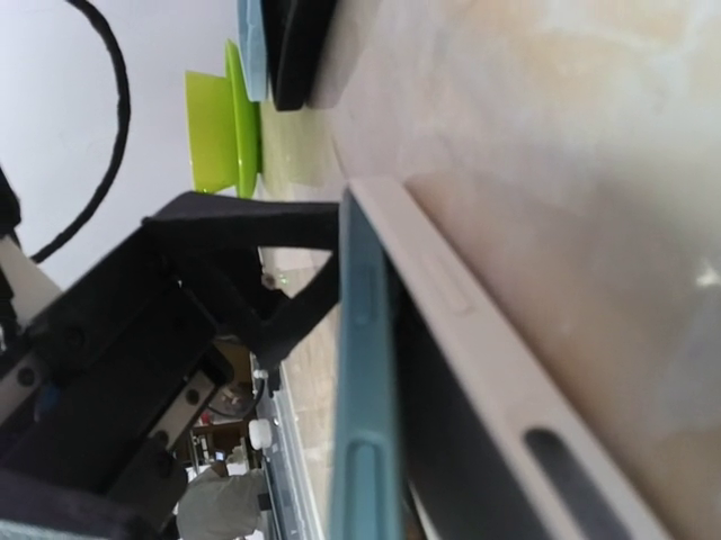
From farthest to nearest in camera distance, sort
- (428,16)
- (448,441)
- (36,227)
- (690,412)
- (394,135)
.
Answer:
(36,227)
(394,135)
(428,16)
(448,441)
(690,412)

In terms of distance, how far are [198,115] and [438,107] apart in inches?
14.57

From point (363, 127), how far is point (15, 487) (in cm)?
12.6

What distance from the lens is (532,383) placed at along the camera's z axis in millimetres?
71

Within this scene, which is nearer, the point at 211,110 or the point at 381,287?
the point at 381,287

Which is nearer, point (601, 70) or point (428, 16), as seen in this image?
point (601, 70)

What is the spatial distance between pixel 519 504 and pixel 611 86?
0.049m

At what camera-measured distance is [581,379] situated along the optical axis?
0.244 ft

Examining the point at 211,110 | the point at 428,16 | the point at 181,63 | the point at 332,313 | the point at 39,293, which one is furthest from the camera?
the point at 181,63

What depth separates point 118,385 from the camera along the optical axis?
16.6 cm

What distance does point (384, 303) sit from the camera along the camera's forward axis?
8.8cm

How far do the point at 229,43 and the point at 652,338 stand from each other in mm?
468

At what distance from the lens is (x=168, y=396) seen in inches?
7.07

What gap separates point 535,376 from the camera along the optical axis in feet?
0.238

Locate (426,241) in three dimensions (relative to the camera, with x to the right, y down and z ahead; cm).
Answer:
(1.3, -0.5, 10.5)

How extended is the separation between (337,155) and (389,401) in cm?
14.3

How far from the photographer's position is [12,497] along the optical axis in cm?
8.8

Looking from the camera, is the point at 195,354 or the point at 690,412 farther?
the point at 195,354

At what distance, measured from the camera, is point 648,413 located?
0.203 feet

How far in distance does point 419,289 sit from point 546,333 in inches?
0.82

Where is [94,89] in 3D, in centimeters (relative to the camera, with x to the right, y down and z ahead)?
(-29.9, -20.8, 60.9)

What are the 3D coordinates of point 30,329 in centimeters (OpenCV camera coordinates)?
(-9.6, 1.7, 15.6)

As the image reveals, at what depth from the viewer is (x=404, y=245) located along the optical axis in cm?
10.3
